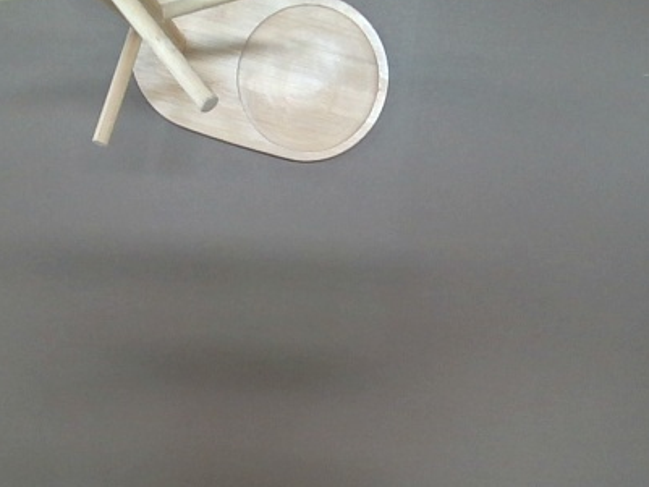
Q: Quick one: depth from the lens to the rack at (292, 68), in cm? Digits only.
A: 53.8
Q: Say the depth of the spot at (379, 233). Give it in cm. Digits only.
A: 57.5
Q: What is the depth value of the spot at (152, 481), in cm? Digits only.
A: 59.2
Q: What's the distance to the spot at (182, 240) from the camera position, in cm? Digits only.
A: 55.8
